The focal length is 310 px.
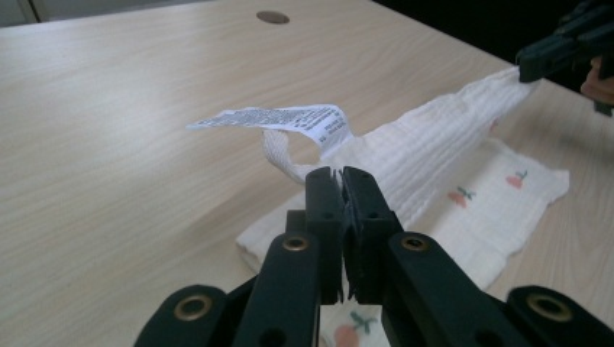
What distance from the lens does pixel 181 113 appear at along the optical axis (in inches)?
10.65

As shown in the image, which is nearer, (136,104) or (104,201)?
(104,201)

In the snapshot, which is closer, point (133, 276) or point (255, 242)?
point (133, 276)

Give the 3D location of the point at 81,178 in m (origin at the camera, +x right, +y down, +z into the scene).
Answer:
(-0.149, 0.004, 0.207)

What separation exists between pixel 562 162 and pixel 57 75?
0.500 m

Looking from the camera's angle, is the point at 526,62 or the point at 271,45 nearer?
the point at 526,62

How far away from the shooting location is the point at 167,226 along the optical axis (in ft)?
0.637

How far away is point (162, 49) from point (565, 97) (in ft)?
1.787

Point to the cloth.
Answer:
[433, 145]

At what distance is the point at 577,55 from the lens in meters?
0.248

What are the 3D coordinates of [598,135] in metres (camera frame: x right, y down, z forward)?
(0.365, -0.047, 0.387)

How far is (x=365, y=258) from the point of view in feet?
0.243

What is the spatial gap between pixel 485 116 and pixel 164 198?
231mm

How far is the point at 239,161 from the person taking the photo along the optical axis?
0.244 m

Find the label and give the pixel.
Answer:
[283,120]

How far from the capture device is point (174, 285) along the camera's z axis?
0.558 feet

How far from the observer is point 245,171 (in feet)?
0.779

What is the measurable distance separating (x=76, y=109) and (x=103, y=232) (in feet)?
0.423

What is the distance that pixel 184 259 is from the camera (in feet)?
0.596
